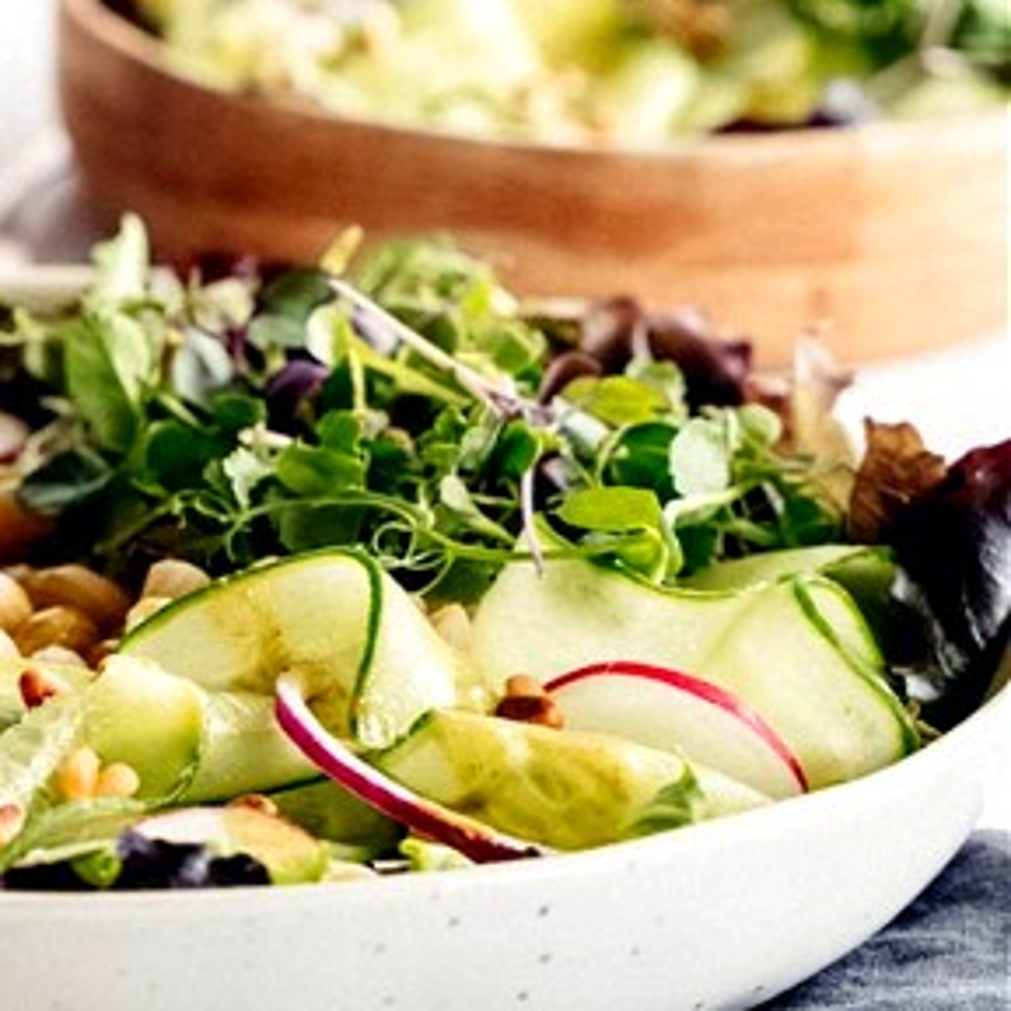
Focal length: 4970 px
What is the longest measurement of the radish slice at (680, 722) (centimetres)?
4 cm

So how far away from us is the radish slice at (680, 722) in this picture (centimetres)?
66 cm

